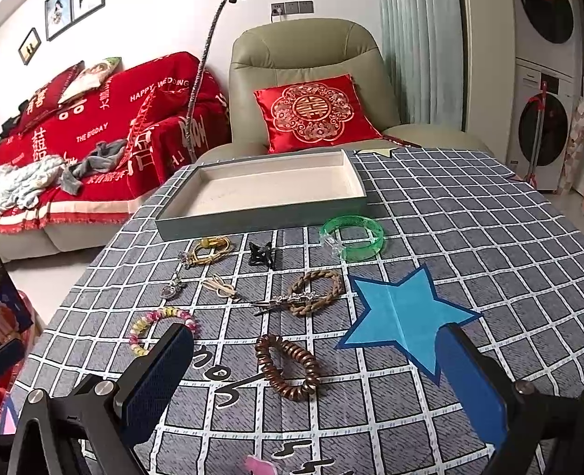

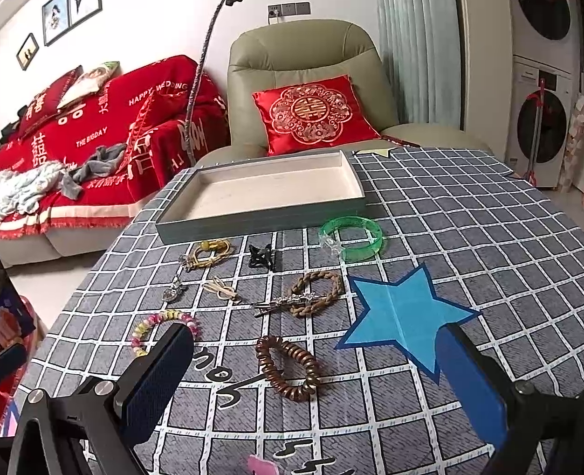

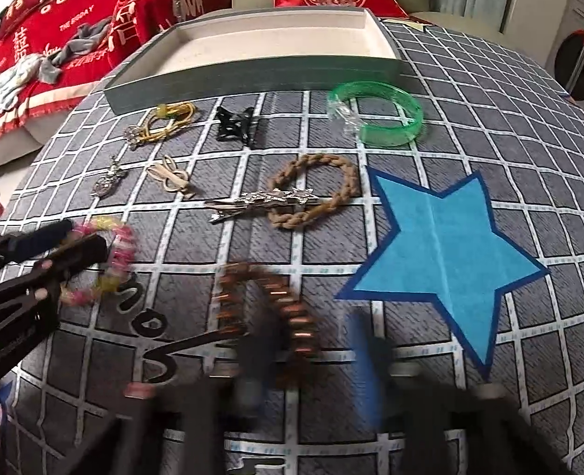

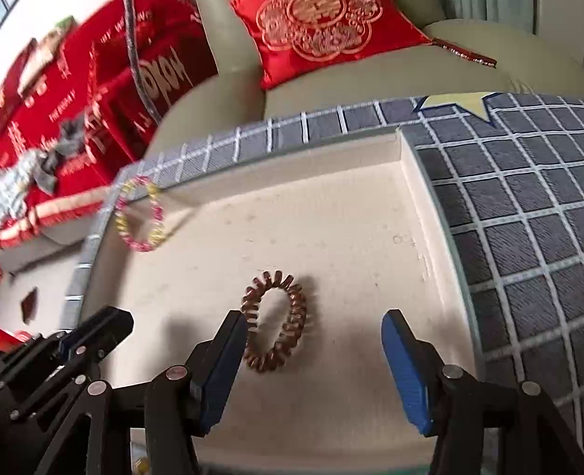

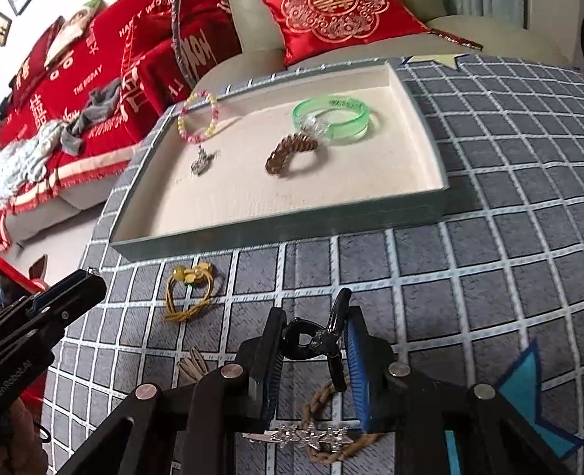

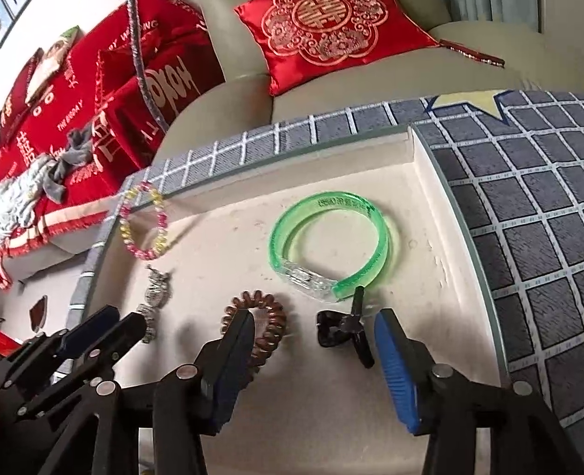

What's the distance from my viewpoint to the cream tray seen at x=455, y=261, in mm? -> The distance between the lens and the cream tray seen at x=455, y=261 is 140 mm.
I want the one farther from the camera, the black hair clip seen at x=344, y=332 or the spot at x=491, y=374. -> As for the black hair clip seen at x=344, y=332 and the spot at x=491, y=374, the farther away is the black hair clip seen at x=344, y=332.
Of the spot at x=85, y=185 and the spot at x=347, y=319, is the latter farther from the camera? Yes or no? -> no
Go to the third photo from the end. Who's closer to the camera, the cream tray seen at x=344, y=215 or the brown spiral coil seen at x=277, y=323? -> Between the brown spiral coil seen at x=277, y=323 and the cream tray seen at x=344, y=215, the nearer to the camera turns out to be the brown spiral coil.
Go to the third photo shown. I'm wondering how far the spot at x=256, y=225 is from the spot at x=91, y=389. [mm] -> The Euclidean distance from the spot at x=91, y=389 to the spot at x=256, y=225 measures 136 mm.
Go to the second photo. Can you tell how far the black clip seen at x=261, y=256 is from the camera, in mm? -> From the lens, the black clip seen at x=261, y=256 is about 320 mm away.
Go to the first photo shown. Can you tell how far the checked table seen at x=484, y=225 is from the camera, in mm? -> The checked table seen at x=484, y=225 is at a depth of 328 mm.
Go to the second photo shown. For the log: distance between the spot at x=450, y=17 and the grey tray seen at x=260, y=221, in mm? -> The segment joining the spot at x=450, y=17 and the grey tray seen at x=260, y=221 has a length of 1138 mm.
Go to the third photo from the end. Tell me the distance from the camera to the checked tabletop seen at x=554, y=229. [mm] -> From where the picture was taken, the checked tabletop seen at x=554, y=229 is about 141 mm away.
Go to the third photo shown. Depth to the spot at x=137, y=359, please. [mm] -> The spot at x=137, y=359 sits 122 mm from the camera.
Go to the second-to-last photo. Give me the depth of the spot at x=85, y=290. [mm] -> The scene depth at the spot at x=85, y=290 is 146 mm.
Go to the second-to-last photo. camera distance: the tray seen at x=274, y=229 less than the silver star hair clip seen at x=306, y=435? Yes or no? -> no
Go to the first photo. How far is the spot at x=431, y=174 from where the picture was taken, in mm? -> The scene depth at the spot at x=431, y=174 is 478 mm.
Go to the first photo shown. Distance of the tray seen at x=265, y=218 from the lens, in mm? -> The tray seen at x=265, y=218 lies at roughly 365 mm from the camera.
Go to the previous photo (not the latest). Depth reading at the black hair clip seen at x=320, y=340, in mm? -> The black hair clip seen at x=320, y=340 sits 113 mm from the camera.
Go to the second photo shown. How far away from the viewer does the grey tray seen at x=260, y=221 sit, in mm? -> From where the picture was taken, the grey tray seen at x=260, y=221 is about 369 mm away.
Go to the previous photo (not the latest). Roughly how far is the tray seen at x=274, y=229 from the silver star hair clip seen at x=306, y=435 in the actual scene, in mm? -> A straight line from the tray seen at x=274, y=229 to the silver star hair clip seen at x=306, y=435 would be 136 mm long.
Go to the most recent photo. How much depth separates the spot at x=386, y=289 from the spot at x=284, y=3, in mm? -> The spot at x=284, y=3 is farther from the camera than the spot at x=386, y=289 by 406 mm.
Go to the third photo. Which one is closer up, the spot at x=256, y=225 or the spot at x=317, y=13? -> Of the spot at x=317, y=13 and the spot at x=256, y=225, the one nearer the lens is the spot at x=256, y=225.
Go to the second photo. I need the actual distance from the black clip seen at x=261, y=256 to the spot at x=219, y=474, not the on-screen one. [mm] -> The distance of the black clip seen at x=261, y=256 from the spot at x=219, y=474 is about 227 mm.
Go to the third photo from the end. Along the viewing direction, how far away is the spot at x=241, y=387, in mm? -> Looking through the camera, the spot at x=241, y=387 is about 158 mm away.
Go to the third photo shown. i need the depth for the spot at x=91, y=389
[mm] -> The spot at x=91, y=389 sits 112 mm from the camera.
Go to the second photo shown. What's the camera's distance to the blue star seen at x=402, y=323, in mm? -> The blue star seen at x=402, y=323 has a depth from the camera of 229 mm.
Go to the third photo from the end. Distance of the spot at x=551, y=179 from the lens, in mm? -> The z-distance from the camera to the spot at x=551, y=179 is 160 mm.
